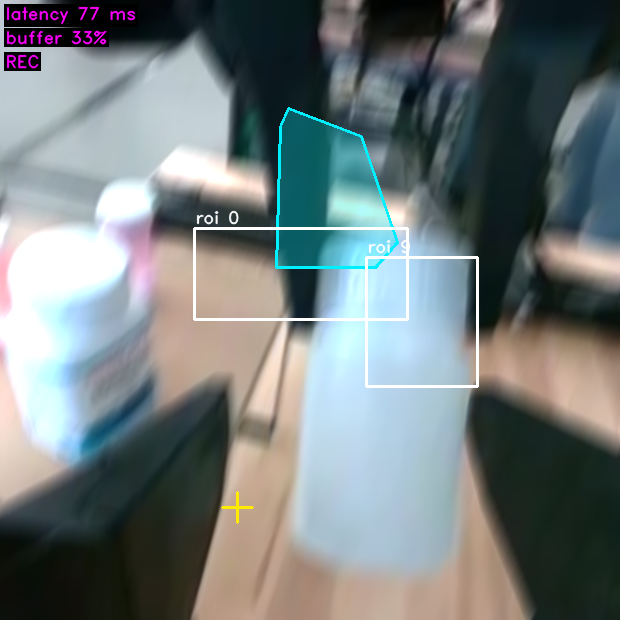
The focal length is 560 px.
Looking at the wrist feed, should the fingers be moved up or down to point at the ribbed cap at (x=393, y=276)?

up

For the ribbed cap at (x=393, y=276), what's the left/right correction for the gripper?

right 0.7 centimeters

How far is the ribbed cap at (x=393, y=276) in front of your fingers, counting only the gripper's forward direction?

1.2 centimeters

